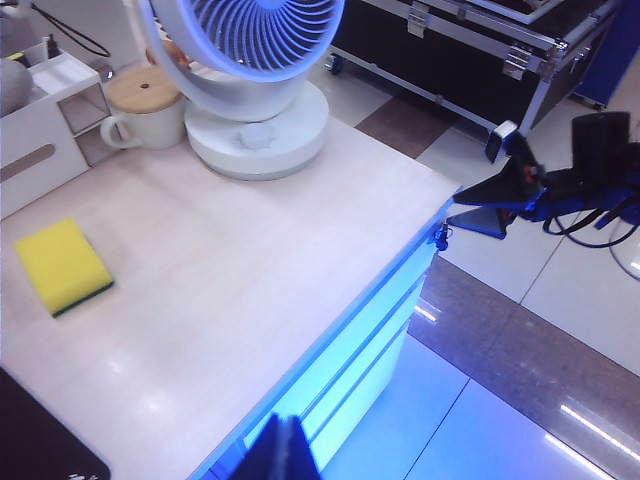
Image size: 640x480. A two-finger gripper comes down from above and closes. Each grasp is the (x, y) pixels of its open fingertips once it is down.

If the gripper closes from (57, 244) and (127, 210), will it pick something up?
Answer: No

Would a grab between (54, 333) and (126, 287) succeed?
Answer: No

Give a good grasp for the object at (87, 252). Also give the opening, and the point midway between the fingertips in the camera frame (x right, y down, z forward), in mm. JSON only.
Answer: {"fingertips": [[26, 289], [105, 250]], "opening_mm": 89, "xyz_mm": [-298, 32, 520]}

